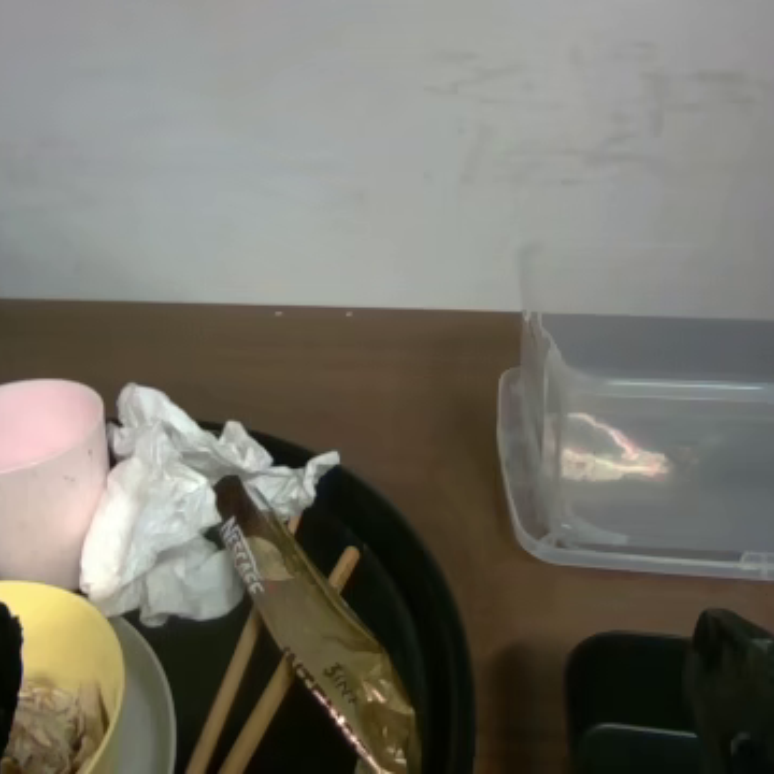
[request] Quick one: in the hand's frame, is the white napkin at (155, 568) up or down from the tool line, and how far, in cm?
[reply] Down: 13cm.
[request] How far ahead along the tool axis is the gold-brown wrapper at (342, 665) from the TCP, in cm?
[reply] About 12cm.
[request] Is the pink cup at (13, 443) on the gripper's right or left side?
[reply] Left.
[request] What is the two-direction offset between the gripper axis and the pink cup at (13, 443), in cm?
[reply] Left: 16cm; down: 9cm.
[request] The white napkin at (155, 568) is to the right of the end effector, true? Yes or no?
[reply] No.
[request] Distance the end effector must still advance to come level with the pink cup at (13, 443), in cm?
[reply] About 22cm.
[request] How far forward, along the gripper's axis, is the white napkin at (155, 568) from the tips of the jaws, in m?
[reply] About 0.18m.
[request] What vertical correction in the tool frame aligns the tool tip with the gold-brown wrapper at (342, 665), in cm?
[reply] Down: 13cm.
